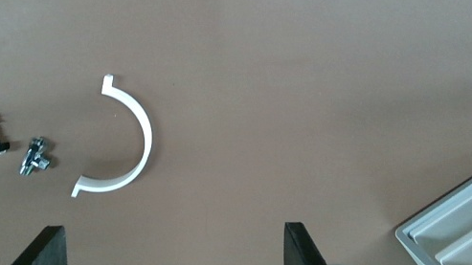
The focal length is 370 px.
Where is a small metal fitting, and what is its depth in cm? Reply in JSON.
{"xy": [34, 160], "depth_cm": 55.3}
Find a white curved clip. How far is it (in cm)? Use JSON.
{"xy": [85, 184], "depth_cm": 56.0}
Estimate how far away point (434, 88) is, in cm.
54.3
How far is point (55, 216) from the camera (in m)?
0.585
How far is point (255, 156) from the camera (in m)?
0.565
